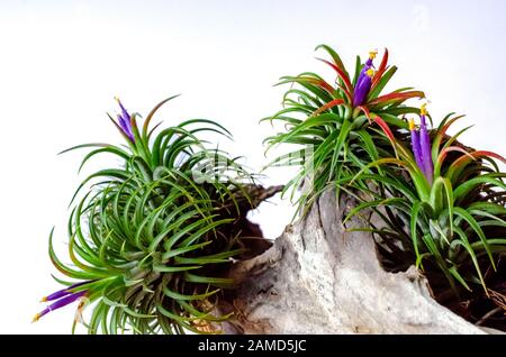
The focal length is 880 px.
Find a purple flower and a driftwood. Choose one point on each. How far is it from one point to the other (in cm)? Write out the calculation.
Purple flower: at (422, 146), depth ≈ 43.1 cm
Driftwood: at (333, 285), depth ≈ 43.9 cm
Gap across the image ≈ 8.1 cm
Depth gap = 43.9 − 43.1 = 0.8 cm
Distance = √(gap across the image² + depth gap²) = √(8.1² + 0.8²) = 8.1 cm
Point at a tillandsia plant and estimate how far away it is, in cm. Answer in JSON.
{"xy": [154, 231], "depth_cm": 47.9}
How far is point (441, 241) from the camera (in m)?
0.430
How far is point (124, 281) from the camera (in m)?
0.468
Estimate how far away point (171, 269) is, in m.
0.461
